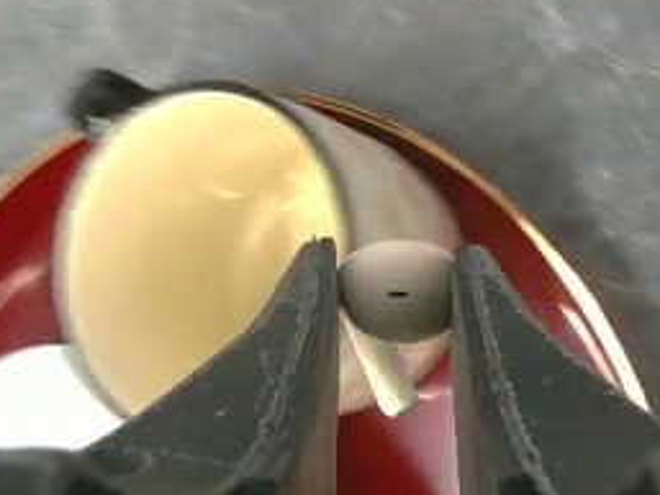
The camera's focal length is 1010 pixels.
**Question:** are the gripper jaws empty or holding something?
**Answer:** holding something

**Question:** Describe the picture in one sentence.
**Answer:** A gripper's two dark grey fingers hold a pale rounded object with a small dark slot, over a cup with a pale yellow interior in a red, gold-rimmed dish on a grey surface.

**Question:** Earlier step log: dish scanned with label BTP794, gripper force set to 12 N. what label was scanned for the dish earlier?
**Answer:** The dish was scanned with label BTP794.

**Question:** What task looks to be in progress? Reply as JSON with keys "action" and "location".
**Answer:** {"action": "picking up or placing a pale, rounded item", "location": "red dish with a gold rim"}

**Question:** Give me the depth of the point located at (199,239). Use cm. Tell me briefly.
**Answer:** Close to 30.6 centimetres.

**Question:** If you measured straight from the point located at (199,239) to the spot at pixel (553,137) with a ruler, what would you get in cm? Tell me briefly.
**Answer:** approx 11.1 centimetres

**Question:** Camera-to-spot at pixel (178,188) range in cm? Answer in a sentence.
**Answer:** The depth is 29.0 centimetres.

